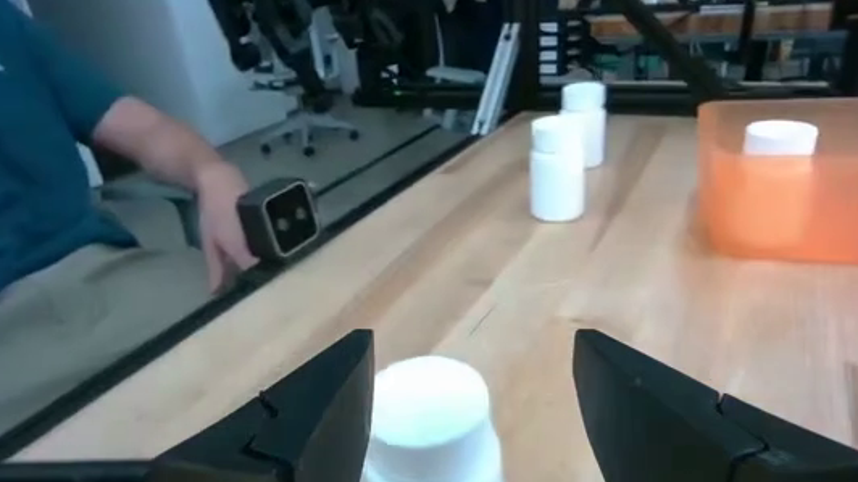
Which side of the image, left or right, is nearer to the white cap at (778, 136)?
Right.
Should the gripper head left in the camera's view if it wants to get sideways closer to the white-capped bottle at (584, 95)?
No.
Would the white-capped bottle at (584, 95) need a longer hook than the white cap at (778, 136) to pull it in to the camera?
Yes.
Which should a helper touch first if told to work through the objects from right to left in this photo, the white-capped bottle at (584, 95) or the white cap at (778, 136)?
The white cap.
